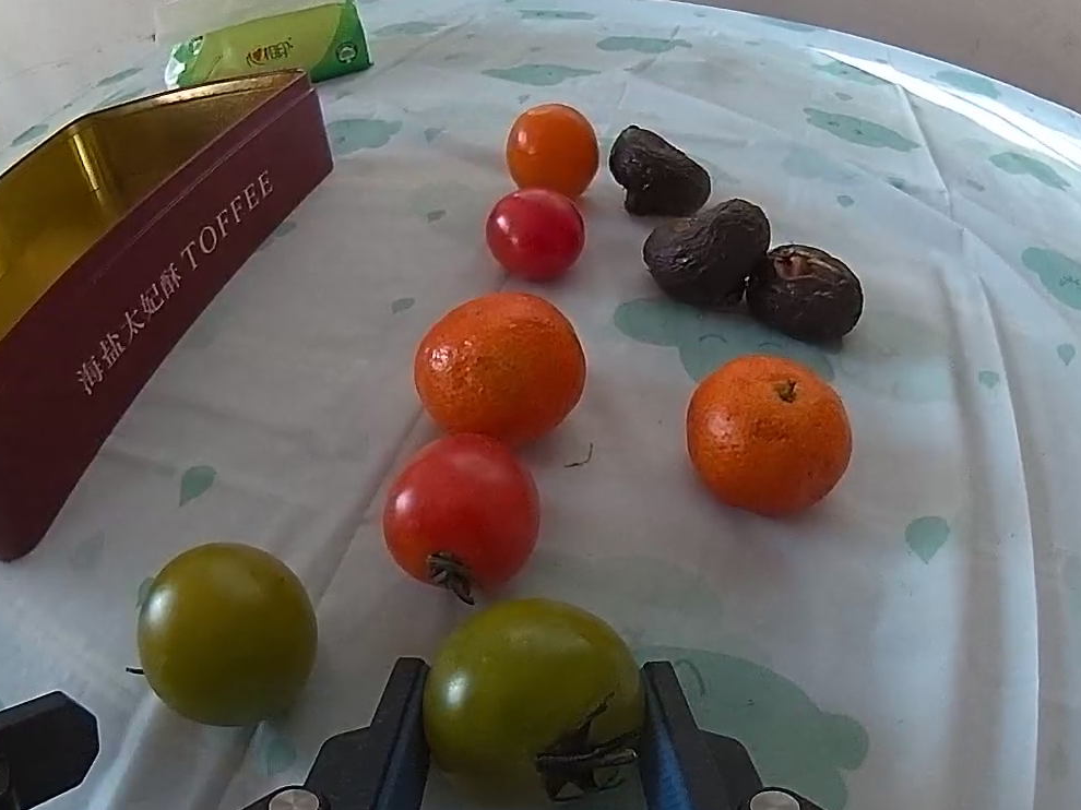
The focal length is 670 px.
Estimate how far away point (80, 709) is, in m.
0.094
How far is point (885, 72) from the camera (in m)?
0.369
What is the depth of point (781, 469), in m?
0.134
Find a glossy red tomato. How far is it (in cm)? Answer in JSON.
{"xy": [463, 505], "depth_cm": 12.6}
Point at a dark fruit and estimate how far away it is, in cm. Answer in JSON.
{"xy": [803, 294], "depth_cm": 17.5}
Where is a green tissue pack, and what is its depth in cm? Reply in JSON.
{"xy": [263, 22], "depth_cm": 32.8}
